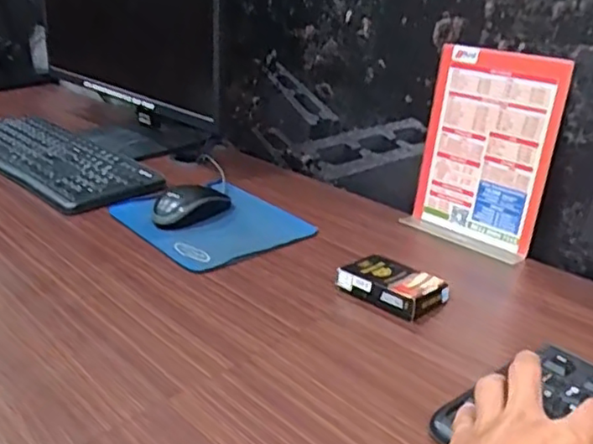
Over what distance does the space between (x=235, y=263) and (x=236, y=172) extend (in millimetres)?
294

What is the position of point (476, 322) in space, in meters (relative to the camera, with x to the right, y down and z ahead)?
(0.167, 0.093, 0.599)

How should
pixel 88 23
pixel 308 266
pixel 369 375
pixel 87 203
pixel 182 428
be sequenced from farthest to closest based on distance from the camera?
1. pixel 88 23
2. pixel 87 203
3. pixel 308 266
4. pixel 369 375
5. pixel 182 428

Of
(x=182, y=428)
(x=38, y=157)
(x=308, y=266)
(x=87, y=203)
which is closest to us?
(x=182, y=428)

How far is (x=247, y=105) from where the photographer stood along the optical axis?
1.066m

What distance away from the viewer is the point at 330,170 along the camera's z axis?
945 mm

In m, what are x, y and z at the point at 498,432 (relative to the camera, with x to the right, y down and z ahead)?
(0.112, 0.117, 0.359)

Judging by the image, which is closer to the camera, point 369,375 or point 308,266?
point 369,375

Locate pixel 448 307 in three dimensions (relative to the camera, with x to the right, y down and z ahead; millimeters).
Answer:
(145, 82, 619)

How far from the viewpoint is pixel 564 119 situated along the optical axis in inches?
26.61

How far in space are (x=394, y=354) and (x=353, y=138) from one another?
1.379 ft

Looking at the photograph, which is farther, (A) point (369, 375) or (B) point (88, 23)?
(B) point (88, 23)

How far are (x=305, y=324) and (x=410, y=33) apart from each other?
0.407m

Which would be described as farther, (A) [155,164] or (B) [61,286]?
(A) [155,164]

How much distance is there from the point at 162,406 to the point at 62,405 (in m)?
0.075

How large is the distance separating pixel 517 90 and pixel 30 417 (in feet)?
1.864

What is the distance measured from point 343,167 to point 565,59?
13.72 inches

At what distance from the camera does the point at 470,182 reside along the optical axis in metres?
0.751

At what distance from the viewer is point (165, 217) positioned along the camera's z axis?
754mm

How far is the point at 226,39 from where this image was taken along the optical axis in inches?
41.01

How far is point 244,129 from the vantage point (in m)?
1.081

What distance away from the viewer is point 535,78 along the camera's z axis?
26.91 inches

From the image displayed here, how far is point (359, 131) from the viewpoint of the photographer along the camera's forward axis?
89.1 cm
